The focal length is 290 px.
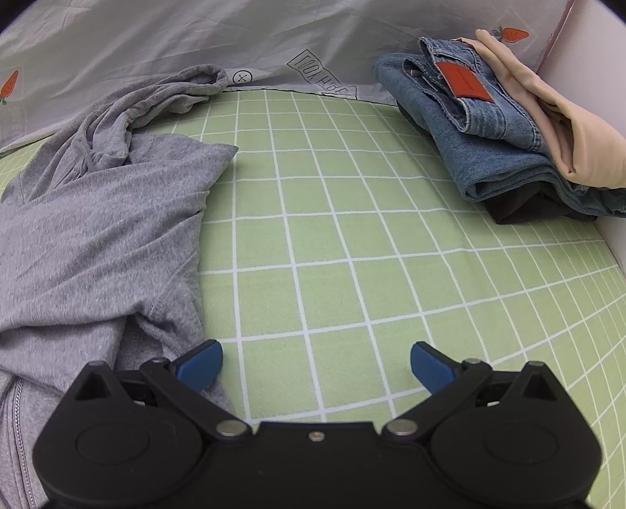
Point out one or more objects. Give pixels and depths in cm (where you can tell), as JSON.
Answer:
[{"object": "hood", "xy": [168, 94], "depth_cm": 25.9}, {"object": "green checked sheet", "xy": [333, 235], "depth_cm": 21.1}, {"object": "beige garment", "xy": [556, 118]}, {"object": "grey hoodie", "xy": [98, 219], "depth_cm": 15.3}]

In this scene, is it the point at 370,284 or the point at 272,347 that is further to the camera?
the point at 370,284

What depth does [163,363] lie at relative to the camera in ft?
0.285

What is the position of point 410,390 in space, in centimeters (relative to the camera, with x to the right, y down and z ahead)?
(5.2, 6.8, 15.2)

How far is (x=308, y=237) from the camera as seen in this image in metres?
0.207

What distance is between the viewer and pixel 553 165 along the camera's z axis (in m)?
0.199

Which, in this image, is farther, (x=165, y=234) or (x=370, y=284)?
(x=370, y=284)

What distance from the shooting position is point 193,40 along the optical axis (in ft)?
0.960

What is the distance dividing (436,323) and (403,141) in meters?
0.234

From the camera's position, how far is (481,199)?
0.736 ft

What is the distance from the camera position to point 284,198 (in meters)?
0.228

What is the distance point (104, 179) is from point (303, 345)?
207mm

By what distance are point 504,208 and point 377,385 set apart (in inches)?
8.29

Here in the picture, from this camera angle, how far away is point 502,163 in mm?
196

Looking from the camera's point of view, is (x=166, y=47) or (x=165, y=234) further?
(x=166, y=47)

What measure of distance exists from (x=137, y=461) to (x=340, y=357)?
5.10 inches

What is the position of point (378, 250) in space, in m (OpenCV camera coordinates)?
(0.043, -0.016, 0.208)

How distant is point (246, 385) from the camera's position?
14.3cm
